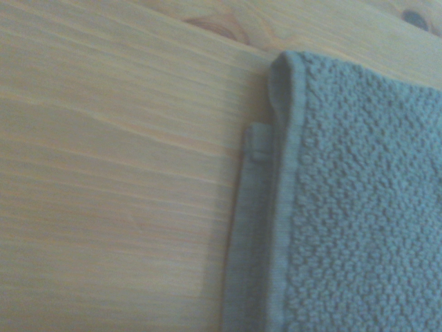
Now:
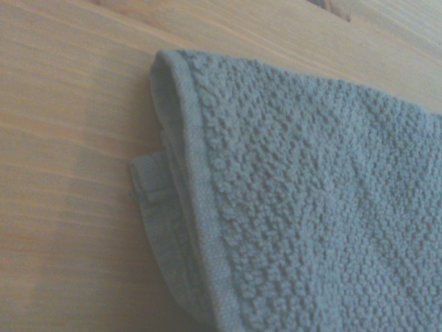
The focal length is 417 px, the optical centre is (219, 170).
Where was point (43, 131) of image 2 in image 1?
[206, 147]
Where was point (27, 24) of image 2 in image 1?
[192, 63]
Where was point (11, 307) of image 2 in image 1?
[190, 280]
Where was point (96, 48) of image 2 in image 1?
[240, 78]
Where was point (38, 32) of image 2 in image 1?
[200, 69]
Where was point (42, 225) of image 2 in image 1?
[208, 220]
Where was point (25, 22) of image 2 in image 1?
[191, 61]
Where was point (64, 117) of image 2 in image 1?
[219, 136]
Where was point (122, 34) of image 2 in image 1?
[258, 65]
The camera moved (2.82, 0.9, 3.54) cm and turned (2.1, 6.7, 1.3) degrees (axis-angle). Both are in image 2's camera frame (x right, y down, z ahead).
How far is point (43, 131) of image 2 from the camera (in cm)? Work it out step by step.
In image 1: (206, 147)
Lens distortion: small
Corrected for the turn = (206, 147) rotated by (-2.1, -6.7, -1.3) degrees = (156, 163)
Shift in x = 156 - 43 = 113 px
Pixels from centre = 156 - 219 = -63 px
Depth = (focal length · move right - pixels from centre · move ahead) / shift = (417 · 2.82 - (-63) · 3.54) / 113 = (1175.94 - (-223.02)) / 113 = 1398.96 / 113 = 12.4 cm
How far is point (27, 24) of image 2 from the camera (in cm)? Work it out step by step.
In image 1: (192, 63)
Lens distortion: small
Corrected for the turn = (192, 63) rotated by (-2.1, -6.7, -1.3) degrees = (141, 79)
Shift in x = 141 - 27 = 114 px
Pixels from centre = 141 - 219 = -78 px
Depth = (focal length · move right - pixels from centre · move ahead) / shift = (417 · 2.82 - (-78) · 3.54) / 114 = (1175.94 - (-276.12)) / 114 = 1452.06 / 114 = 12.7 cm
